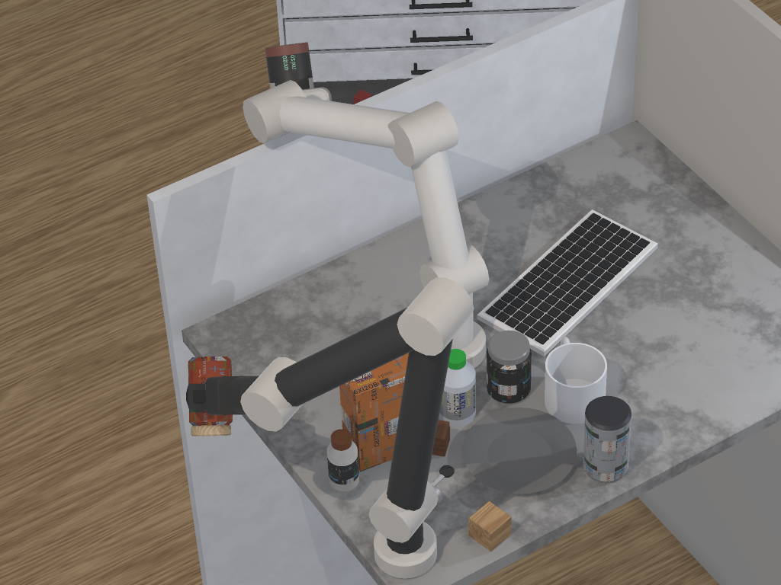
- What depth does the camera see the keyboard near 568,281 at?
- The keyboard near 568,281 sits about 3.69 meters away.
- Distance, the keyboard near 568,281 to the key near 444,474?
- Around 0.43 meters.
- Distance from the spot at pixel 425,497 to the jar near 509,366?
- The distance is about 0.31 meters.
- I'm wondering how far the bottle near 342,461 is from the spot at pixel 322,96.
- Close to 0.61 meters.
